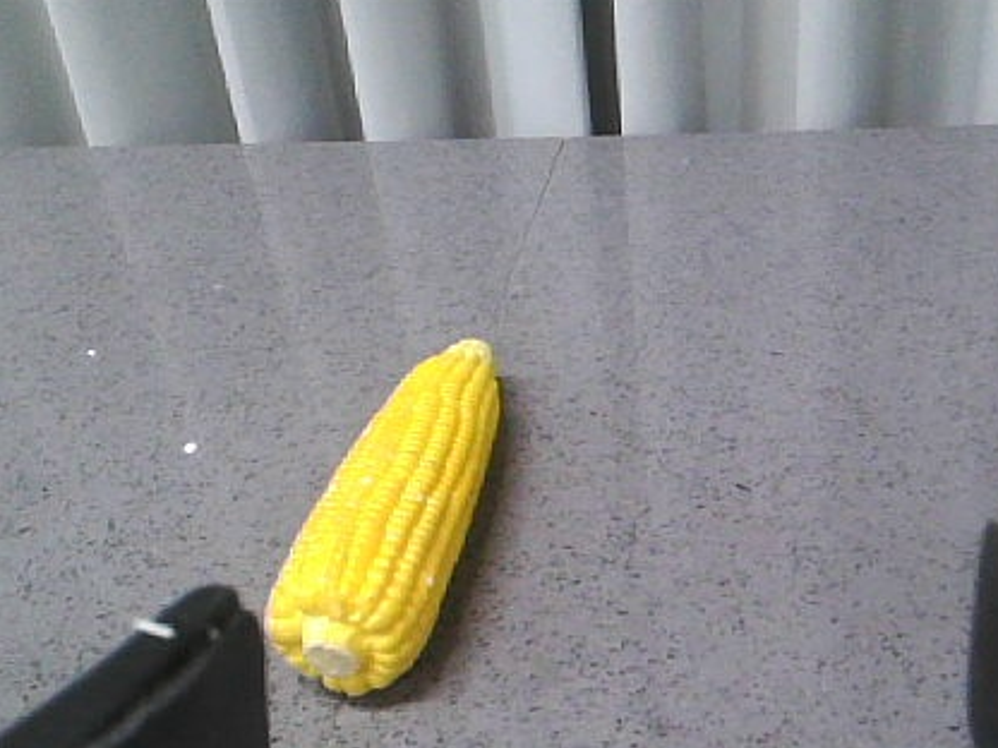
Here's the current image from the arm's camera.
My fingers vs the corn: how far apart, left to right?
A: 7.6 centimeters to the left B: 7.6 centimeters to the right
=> A
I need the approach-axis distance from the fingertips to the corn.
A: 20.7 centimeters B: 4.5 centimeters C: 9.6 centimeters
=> A
